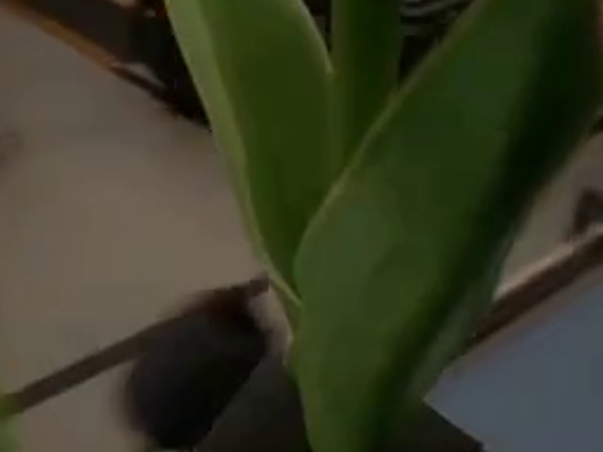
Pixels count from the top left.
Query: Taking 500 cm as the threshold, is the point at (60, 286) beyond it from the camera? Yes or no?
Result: no
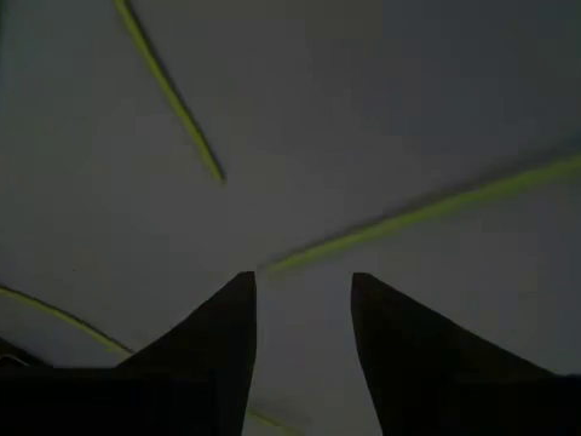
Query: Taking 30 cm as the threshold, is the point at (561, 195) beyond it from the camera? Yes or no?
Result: no
